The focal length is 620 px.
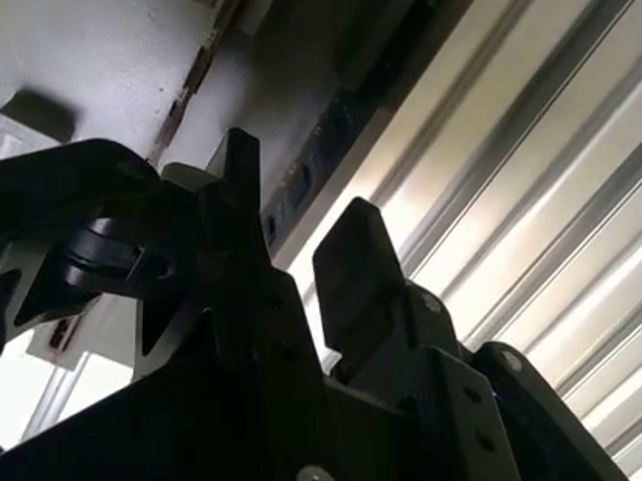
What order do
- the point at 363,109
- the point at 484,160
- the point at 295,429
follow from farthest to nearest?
1. the point at 484,160
2. the point at 363,109
3. the point at 295,429

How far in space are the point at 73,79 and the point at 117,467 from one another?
11.3 centimetres

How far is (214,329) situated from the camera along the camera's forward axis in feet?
0.28

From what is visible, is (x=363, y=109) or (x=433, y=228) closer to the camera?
(x=363, y=109)

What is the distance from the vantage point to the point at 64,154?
0.10 m

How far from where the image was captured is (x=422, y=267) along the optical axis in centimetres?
19.6

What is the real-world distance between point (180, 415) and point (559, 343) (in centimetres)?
17.4

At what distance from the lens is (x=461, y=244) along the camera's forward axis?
19.3 cm

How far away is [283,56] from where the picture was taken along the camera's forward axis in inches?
5.87

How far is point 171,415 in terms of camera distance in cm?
7.3

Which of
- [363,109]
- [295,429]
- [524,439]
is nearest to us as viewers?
[295,429]

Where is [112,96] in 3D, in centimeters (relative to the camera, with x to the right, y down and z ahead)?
(-5.3, -3.7, 15.1)

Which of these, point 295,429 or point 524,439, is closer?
point 295,429

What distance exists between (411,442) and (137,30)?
112 mm

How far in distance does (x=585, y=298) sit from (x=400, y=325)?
119mm

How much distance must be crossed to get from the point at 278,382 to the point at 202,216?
4.2cm

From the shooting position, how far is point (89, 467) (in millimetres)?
63

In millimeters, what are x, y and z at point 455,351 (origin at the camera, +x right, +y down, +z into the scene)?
(24, 20, 113)

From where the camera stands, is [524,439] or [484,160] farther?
[484,160]

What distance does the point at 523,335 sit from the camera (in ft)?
0.70

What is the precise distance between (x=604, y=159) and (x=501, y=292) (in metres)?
0.05

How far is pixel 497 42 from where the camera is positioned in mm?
160

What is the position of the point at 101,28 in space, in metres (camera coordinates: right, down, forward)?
(-0.053, -0.051, 0.142)
